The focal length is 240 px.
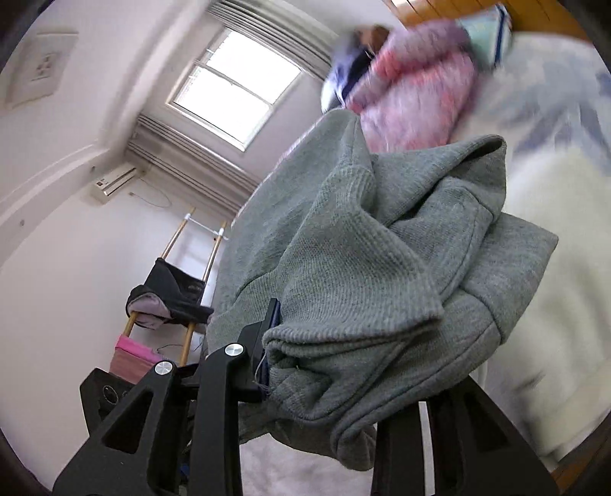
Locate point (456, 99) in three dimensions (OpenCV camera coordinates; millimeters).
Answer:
(467, -456, 503)

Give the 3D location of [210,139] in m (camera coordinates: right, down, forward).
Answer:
(-1.306, -1.497, 2.833)

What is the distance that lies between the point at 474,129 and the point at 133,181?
3.747 meters

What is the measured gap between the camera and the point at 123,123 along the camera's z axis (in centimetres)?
206.1

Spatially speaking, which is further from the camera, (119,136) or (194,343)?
(119,136)

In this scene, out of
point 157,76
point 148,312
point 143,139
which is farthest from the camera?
point 143,139

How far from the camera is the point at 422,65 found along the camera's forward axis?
53.5 centimetres

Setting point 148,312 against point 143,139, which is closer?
point 148,312

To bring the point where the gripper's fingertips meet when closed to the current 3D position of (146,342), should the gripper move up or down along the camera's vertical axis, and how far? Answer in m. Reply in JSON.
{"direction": "down", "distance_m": 0.716}

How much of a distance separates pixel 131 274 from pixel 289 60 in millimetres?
3047

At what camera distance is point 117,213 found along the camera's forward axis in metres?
2.140

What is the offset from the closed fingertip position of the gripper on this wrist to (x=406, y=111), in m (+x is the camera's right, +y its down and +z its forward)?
(0.313, -0.457, 0.462)

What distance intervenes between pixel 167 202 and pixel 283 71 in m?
2.434

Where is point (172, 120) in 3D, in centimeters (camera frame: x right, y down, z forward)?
(-186.6, -179.1, 257.6)

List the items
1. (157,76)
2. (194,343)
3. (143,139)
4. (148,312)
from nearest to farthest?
(148,312)
(194,343)
(157,76)
(143,139)

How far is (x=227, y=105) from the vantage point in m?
2.700

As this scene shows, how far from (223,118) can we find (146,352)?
9.822 feet

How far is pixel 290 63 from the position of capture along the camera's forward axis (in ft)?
7.627

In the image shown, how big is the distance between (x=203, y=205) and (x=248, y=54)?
2.308 metres

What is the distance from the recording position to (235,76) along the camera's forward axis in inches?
96.93

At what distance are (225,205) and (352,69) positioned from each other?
8.317 ft

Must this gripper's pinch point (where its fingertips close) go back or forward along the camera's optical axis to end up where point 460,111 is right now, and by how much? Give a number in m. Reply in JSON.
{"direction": "forward", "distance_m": 0.414}

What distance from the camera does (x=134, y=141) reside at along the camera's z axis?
2.528 m

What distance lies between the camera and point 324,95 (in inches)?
87.11

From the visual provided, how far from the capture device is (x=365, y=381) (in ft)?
0.227

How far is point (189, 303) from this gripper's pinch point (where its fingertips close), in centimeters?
188.4

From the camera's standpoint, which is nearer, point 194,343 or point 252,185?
point 194,343
